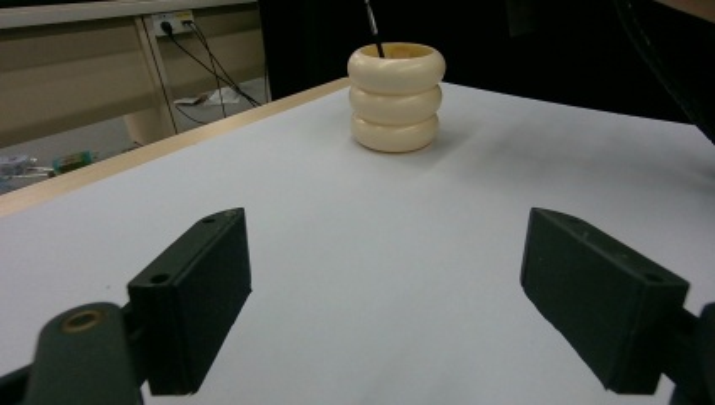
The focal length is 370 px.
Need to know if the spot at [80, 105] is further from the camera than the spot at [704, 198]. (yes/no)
Yes.

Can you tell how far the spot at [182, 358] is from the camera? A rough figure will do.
Roughly 70 millimetres from the viewpoint.

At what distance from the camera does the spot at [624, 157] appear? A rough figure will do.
It's 402 millimetres away.

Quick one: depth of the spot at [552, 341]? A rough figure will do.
Maybe 210 millimetres.

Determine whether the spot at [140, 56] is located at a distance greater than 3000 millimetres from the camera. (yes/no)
No.

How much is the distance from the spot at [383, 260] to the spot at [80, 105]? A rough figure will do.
Estimated: 1578 millimetres.

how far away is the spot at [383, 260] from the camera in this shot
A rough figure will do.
Its depth is about 267 millimetres.

